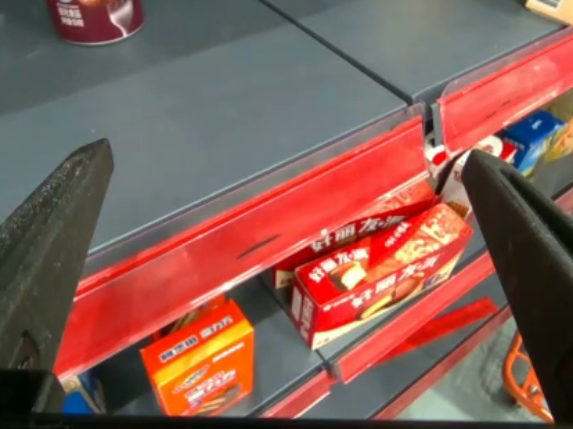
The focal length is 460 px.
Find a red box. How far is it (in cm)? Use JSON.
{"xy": [352, 284], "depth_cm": 53.1}
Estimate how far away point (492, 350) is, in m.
1.110
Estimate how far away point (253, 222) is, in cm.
22.5
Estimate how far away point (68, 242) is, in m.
0.100
